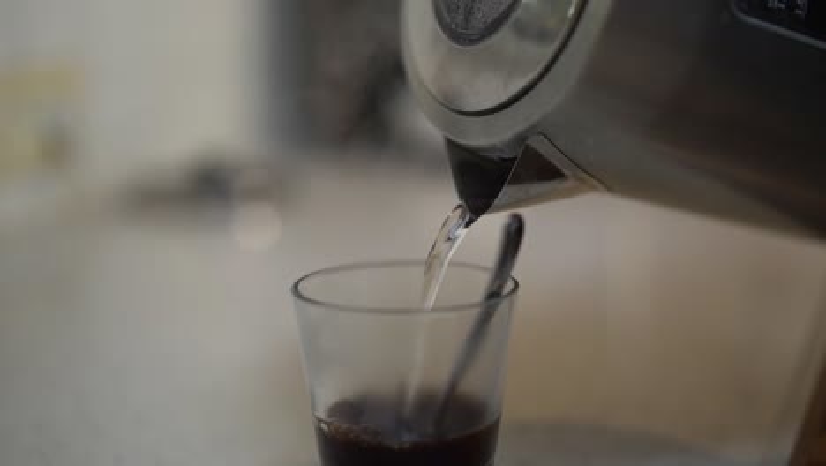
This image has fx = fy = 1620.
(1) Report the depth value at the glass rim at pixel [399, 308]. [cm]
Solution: Around 57.8 cm.
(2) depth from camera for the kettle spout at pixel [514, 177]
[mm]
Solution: Around 537 mm.
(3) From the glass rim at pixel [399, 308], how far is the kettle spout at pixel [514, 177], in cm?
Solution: Around 7.2 cm.
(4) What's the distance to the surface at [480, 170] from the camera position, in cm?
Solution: Around 56.3 cm.
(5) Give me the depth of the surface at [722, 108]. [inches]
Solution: Around 20.5 in.
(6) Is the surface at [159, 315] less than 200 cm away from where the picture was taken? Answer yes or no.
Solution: Yes.
